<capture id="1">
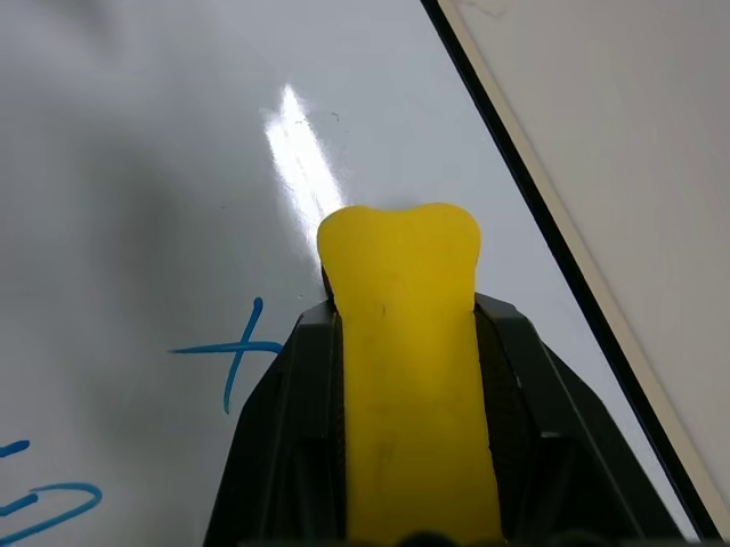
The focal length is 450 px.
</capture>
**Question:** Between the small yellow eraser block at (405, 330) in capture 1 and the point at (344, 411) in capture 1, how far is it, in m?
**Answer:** About 0.019 meters.

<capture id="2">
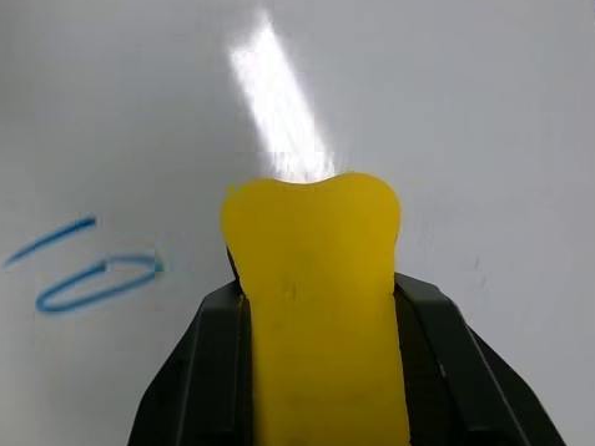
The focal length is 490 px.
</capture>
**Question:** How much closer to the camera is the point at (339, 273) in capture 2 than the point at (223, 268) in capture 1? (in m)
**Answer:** 0.031 meters.

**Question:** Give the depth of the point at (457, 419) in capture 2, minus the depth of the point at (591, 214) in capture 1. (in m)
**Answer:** -0.067 meters.

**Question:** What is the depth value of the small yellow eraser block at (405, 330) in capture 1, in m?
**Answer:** About 0.086 meters.

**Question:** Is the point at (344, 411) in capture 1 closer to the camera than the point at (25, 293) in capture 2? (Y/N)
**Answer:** Y.

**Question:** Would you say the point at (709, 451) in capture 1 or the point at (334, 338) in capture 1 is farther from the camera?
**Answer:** The point at (709, 451) in capture 1.

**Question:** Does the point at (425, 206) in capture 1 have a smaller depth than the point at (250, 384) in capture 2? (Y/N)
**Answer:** N.

